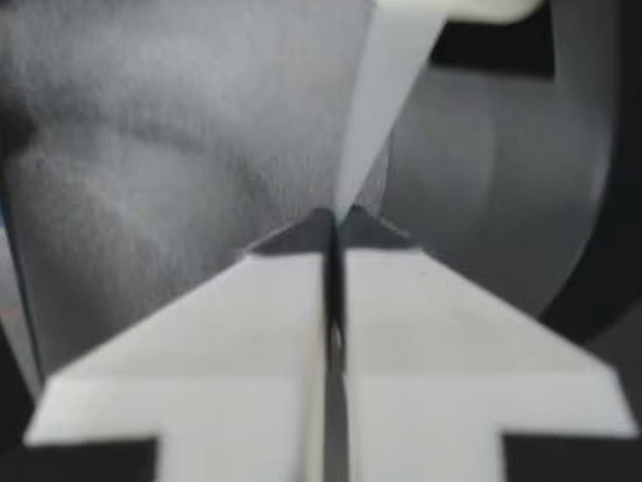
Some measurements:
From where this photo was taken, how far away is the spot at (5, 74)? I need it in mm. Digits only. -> 385
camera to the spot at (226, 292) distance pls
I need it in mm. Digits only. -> 90
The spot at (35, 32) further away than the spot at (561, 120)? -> Yes
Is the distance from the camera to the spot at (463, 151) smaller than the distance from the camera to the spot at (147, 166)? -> Yes
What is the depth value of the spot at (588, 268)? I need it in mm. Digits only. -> 169
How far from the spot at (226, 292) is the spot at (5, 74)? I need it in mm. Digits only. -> 326
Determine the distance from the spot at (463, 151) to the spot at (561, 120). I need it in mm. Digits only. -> 21
